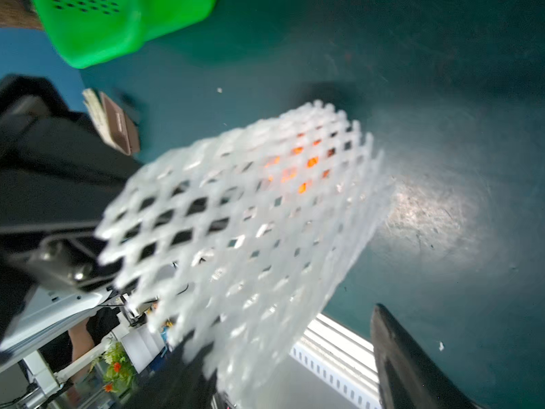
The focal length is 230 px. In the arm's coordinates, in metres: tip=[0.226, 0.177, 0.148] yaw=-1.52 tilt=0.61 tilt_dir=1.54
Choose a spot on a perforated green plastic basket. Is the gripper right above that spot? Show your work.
Perforated green plastic basket: at (96, 30)
Where the gripper would land: (292, 324)
Offset right in the picture ≈ -0.393 m
Offset up in the picture ≈ 0.146 m
Picture right, in the arm's axes = (cos(yaw), sin(yaw)) = (cos(-1.52), sin(-1.52)) = (0.051, -0.999)
Picture up, in the arm's axes = (-sin(yaw), cos(yaw)) = (0.999, 0.051)
Move = offset right * picture right + offset up * picture up = -0.393 * (0.051, -0.999) + 0.146 * (0.999, 0.051) = (0.126, 0.400) m
New position = tip + move = (0.226, 0.177) + (0.126, 0.400) = (0.352, 0.577) m
Distance to move = sqrt(0.126^2 + 0.400^2) = 0.419 m
Lined up (within 0.02 m)? 0.419 >= 0.02, so no
